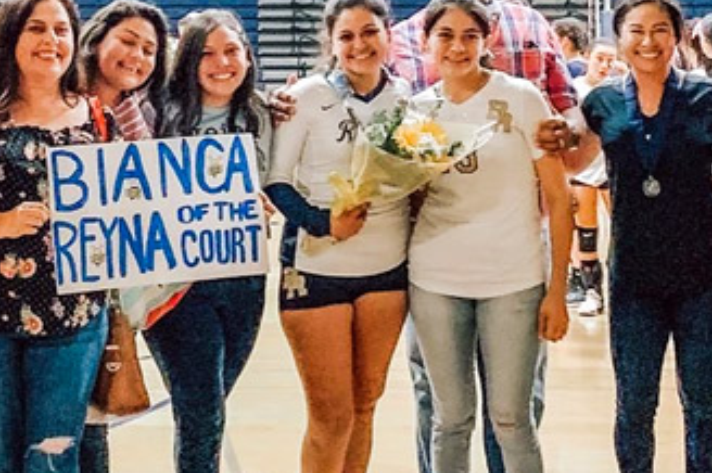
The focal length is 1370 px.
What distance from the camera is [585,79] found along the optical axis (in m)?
7.95

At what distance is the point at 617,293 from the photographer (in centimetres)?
354

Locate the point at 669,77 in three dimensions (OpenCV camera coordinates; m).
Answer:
(0.80, -0.40, 3.51)

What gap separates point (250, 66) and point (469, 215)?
0.67m

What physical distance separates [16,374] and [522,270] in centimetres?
122

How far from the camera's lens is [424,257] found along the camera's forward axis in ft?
11.0

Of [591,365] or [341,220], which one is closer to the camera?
[341,220]

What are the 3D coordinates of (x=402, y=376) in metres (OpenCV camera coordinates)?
(0.22, 0.66, 6.47)

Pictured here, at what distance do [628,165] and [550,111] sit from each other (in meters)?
0.26

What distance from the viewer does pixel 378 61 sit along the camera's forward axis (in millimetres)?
3420

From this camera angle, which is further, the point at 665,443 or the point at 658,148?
the point at 665,443

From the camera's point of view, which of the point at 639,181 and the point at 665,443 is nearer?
the point at 639,181

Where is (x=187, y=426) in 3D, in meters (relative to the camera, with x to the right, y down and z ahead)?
(-0.41, 0.46, 3.35)

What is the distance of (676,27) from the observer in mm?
3479

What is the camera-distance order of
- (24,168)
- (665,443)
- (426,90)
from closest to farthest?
(24,168) < (426,90) < (665,443)

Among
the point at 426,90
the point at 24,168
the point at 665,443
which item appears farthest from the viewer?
the point at 665,443

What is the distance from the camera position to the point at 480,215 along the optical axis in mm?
3356

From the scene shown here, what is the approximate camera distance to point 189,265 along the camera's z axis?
10.6ft

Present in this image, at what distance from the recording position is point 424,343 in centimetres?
339

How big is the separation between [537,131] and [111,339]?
3.76 feet

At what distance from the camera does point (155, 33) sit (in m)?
3.38

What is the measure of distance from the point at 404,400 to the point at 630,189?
2560mm

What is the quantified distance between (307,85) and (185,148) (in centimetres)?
36
